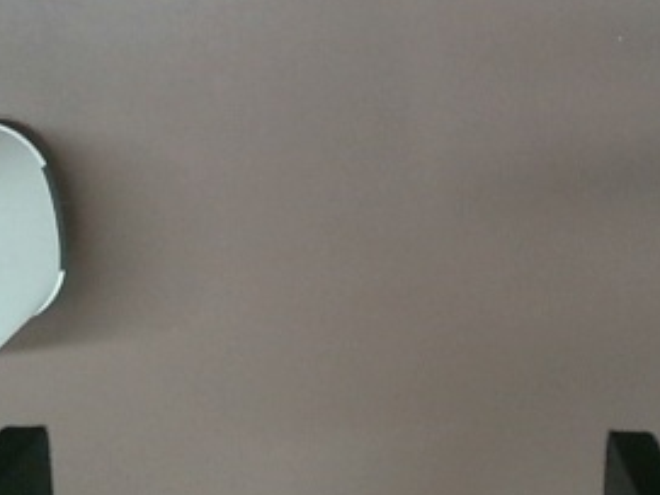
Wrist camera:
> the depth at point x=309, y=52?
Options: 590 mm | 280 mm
590 mm
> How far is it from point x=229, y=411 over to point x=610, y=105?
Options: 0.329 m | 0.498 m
0.329 m
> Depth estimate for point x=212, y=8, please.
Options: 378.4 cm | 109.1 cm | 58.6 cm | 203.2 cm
58.6 cm
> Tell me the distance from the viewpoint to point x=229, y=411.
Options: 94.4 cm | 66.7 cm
66.7 cm
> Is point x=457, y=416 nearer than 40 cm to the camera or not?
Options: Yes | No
No
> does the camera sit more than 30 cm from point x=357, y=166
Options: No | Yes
Yes
